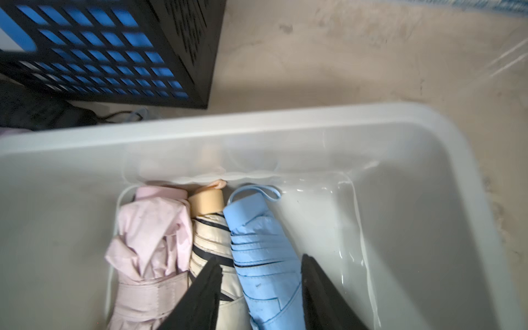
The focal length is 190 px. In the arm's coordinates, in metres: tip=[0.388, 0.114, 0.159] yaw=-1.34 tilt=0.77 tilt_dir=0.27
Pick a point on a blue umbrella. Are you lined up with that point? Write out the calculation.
Blue umbrella: pixel (263, 252)
Going straight down, the gripper lands at: (265, 249)
Offset right in the image ≈ -0.003 m
Offset up in the image ≈ -0.002 m
Image right, in the arm's axes = (cos(yaw), sin(yaw)) = (cos(-1.34), sin(-1.34)) = (0.229, -0.973)
Image up, in the arm's axes = (-sin(yaw), cos(yaw)) = (0.973, 0.229)
Move = offset right · image right + offset up · image up = -0.003 · (0.229, -0.973) + (-0.002) · (0.973, 0.229) = (-0.003, 0.002) m
New position = tip + move = (0.388, 0.114) + (-0.003, 0.002) = (0.385, 0.116) m
Distance to move = √((-0.003)² + 0.002²) = 0.004 m
Lined up (within 0.02 m)? 0.004 < 0.02, so yes
